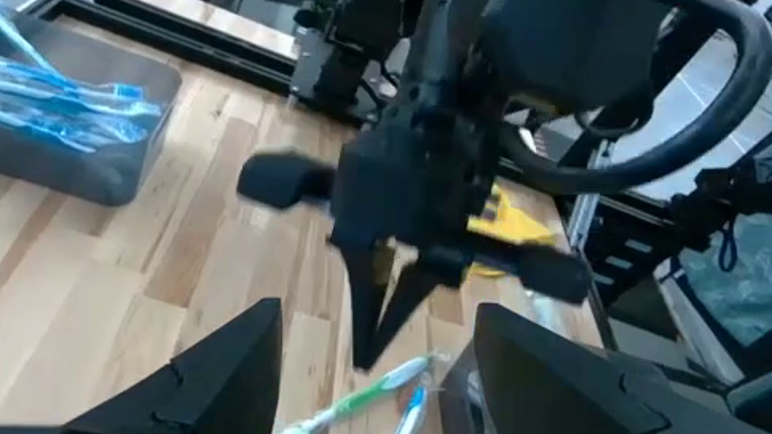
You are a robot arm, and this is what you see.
[INFO] the green toothbrush at column 356, row 407 camera distance: 42.4 cm.
[INFO] the green toothbrush at column 356, row 407 vertical alignment error from the gripper's centerline, hand camera: 21.6 cm down.
